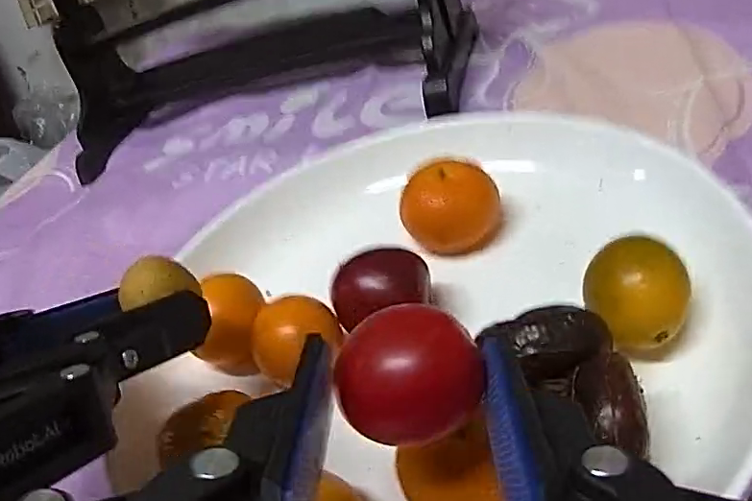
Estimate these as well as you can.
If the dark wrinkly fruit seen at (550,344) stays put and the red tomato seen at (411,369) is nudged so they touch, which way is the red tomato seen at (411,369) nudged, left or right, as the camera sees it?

right

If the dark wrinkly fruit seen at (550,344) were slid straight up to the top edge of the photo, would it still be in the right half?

yes

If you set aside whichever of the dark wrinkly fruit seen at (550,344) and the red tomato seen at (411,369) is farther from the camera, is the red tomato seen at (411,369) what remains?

yes

